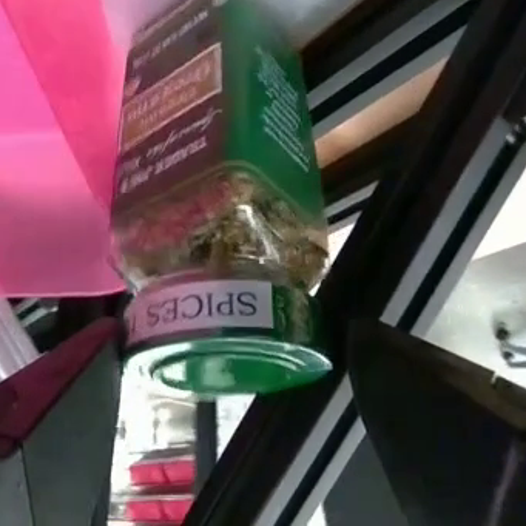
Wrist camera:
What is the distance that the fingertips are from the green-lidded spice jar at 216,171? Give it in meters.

0.04 meters

